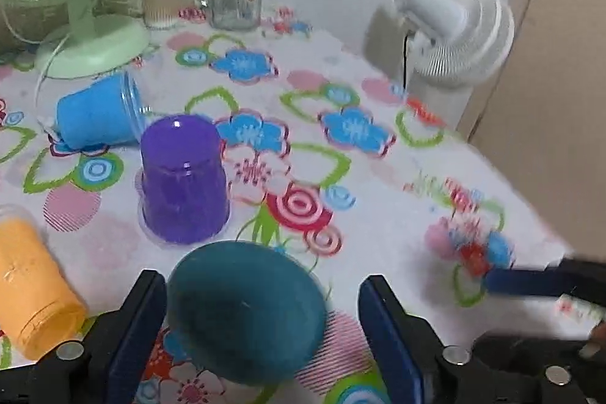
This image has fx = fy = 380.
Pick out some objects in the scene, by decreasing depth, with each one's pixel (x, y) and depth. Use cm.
1. blue cup: [110, 110]; 30.3 cm
2. purple cup: [185, 201]; 24.5 cm

